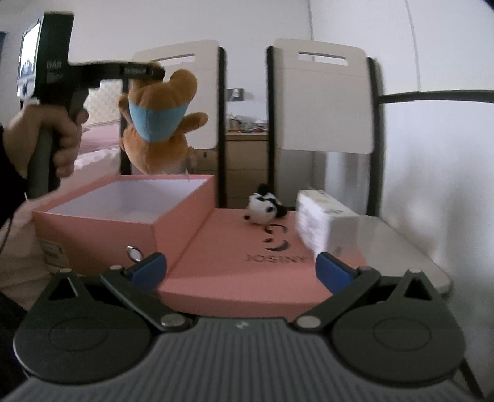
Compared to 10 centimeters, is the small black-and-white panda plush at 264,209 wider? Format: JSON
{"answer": false}
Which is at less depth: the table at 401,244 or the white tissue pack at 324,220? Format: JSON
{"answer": "white tissue pack"}
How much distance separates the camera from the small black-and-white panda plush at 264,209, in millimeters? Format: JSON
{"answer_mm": 460}
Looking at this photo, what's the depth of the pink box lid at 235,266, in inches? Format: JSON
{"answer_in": 13.3}
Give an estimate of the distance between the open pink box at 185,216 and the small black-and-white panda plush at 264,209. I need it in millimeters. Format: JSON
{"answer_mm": 159}
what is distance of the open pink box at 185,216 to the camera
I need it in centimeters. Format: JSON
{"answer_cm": 39.2}
